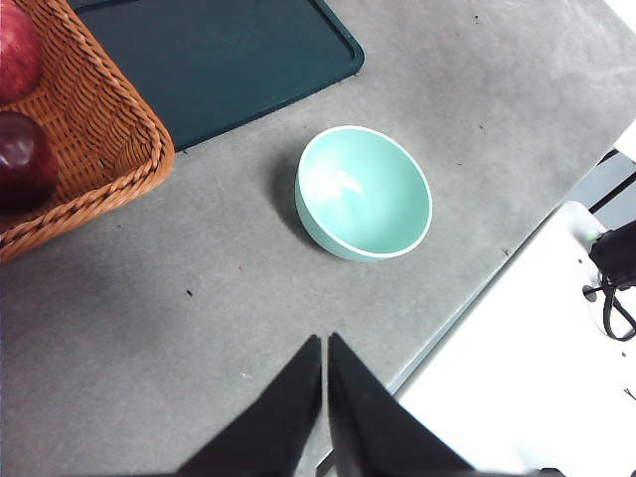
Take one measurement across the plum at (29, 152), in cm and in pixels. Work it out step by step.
Actual size: about 5.9 cm
Edge pixels: (29, 117), (29, 211)
Size in pixels = 211 - 117 = 94 px
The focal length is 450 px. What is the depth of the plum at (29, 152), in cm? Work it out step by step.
Distance from the camera = focal length * actual size / size in pixels = 450 * 5.9 / 94 = 28.2 cm
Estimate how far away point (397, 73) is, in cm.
52.4
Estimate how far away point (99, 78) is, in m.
0.311
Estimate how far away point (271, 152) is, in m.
0.415
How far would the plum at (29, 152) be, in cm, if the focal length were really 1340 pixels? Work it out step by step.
Distance from the camera = focal length * actual size / size in pixels = 1340 * 5.9 / 94 = 84.1 cm
